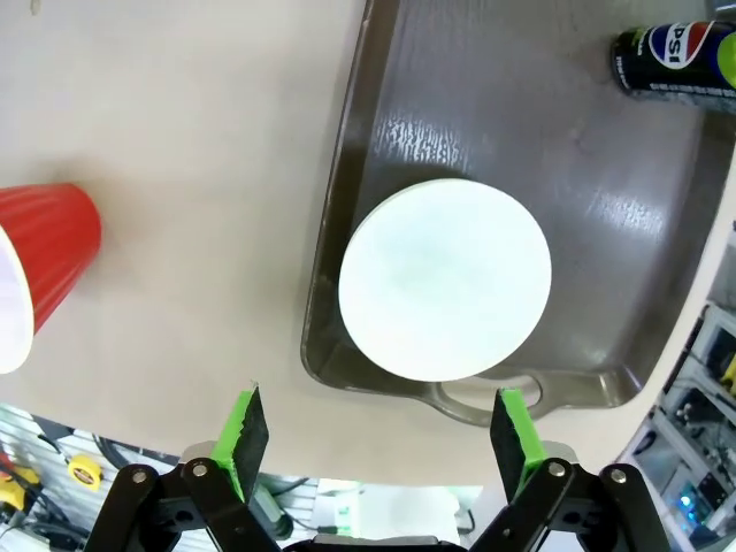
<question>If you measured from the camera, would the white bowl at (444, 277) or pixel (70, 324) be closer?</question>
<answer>The white bowl at (444, 277)</answer>
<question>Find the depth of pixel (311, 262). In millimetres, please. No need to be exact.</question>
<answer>261 mm</answer>
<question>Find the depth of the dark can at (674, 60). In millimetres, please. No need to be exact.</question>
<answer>156 mm</answer>
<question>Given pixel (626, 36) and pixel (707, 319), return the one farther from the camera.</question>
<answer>Pixel (707, 319)</answer>
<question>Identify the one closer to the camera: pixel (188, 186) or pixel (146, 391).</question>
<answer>Pixel (188, 186)</answer>
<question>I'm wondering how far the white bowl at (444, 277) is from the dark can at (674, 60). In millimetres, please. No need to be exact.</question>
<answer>179 mm</answer>
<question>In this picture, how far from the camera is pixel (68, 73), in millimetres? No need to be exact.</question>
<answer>194 mm</answer>
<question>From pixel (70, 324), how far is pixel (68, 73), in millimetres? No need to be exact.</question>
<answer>185 mm</answer>
